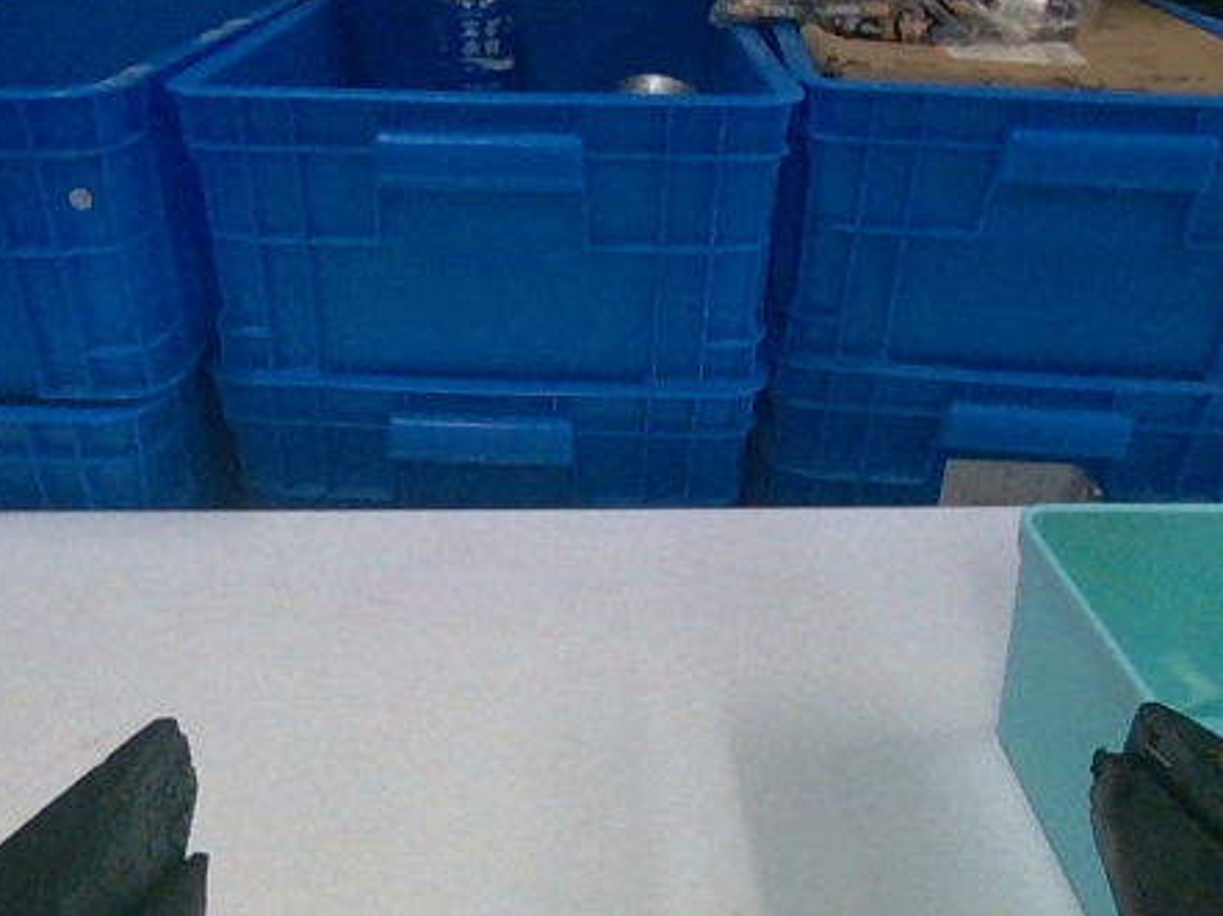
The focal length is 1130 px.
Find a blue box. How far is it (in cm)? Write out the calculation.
Pixel: (557, 231)
Edge pixels: (202, 179), (772, 185)
Apparent size = √((772 − 202)² + (185 − 179)²) = 570 px
Physical size ≈ 29.1 cm
Depth = focal length × physical size / apparent size = 1130 × 29.1 / 570 = 57.7 cm
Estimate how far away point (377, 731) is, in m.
0.46
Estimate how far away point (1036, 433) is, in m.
0.65
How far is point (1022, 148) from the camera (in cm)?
57.1
